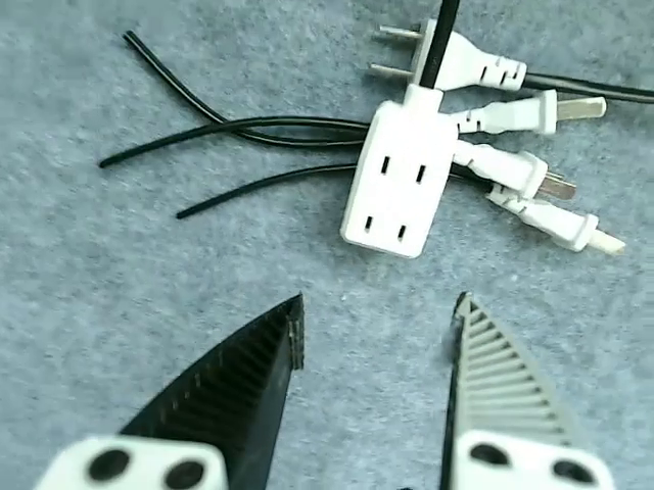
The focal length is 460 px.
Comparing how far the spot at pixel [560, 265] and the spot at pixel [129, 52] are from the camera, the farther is the spot at pixel [560, 265].
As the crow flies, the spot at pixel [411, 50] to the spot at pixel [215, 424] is 133 mm.
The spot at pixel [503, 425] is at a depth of 82 mm.
